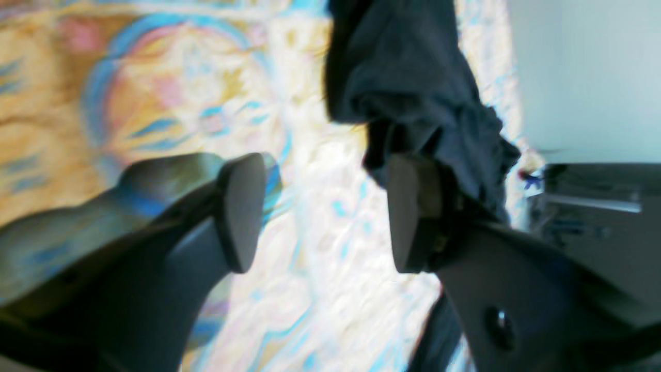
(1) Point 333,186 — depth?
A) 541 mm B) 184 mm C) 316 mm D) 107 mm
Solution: B
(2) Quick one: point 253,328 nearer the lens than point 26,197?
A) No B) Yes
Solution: A
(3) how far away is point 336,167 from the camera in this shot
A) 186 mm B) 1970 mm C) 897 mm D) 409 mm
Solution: A
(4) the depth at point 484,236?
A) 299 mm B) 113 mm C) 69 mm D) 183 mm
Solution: C
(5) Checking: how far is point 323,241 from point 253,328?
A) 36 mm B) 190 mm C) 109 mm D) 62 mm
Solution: D
